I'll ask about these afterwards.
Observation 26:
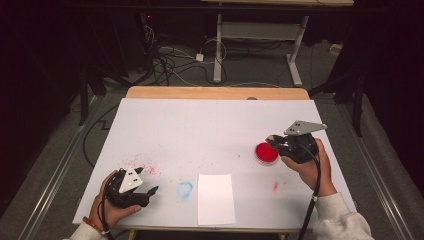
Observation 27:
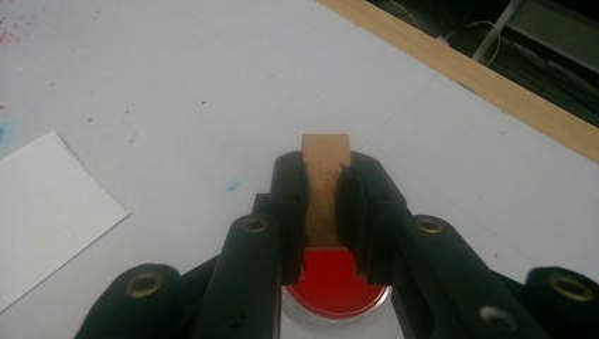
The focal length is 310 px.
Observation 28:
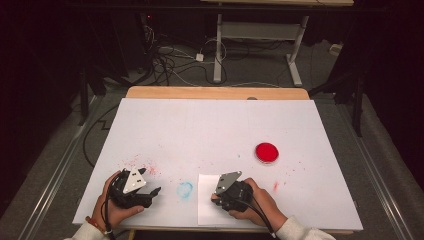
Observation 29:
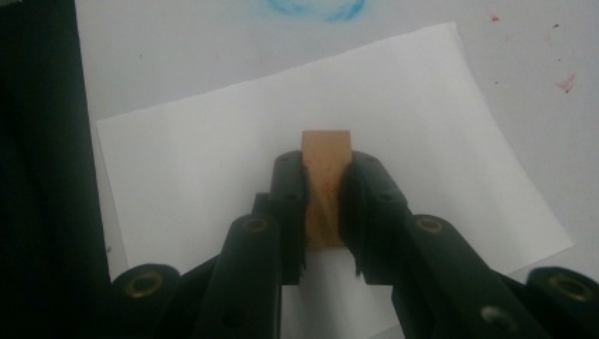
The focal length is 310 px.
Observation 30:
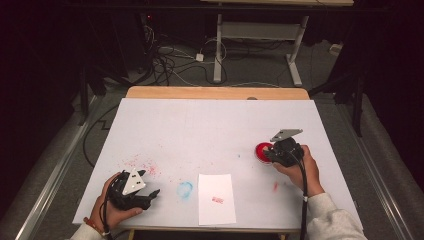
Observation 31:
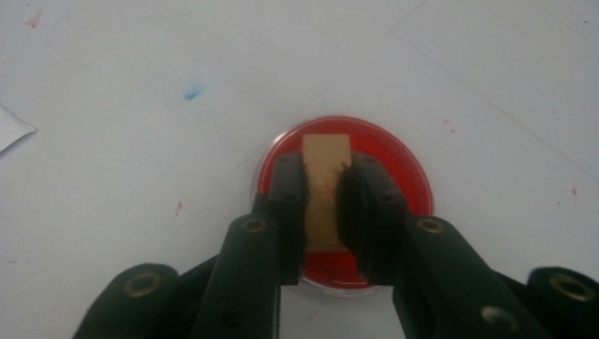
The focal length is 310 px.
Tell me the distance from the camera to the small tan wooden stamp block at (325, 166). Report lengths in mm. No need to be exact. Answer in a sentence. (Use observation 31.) The small tan wooden stamp block at (325, 166) sits about 99 millimeters away.
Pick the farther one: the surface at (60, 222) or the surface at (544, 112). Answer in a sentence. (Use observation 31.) It would be the surface at (544, 112).
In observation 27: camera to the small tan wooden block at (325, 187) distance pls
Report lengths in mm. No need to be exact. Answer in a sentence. I'd estimate 101 millimeters.
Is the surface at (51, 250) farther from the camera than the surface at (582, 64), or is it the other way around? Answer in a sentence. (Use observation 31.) The surface at (582, 64), it's more distant.
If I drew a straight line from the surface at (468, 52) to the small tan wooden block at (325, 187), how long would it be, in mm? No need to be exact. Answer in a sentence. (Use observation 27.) They're about 1691 millimeters apart.
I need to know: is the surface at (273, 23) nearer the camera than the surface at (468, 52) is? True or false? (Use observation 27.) True.
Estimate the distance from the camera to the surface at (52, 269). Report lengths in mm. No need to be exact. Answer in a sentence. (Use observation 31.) The camera is 121 millimeters from the surface at (52, 269).
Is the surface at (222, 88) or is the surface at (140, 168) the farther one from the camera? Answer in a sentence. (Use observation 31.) I'd go with the surface at (222, 88).
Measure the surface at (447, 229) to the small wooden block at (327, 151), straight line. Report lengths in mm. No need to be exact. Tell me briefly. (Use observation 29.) Somewhere around 39 millimeters.
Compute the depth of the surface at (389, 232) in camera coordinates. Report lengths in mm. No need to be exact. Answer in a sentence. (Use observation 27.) It's about 76 millimeters away.
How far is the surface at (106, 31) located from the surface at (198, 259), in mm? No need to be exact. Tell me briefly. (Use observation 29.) Roughly 104 millimeters in a straight line.
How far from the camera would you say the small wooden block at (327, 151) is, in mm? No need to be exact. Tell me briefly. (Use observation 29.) 93 millimeters.
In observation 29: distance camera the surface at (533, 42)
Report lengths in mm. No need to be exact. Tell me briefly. Estimated at 139 millimeters.
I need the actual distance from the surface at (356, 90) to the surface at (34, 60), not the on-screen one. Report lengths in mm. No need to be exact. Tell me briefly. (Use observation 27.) Estimated: 313 millimeters.
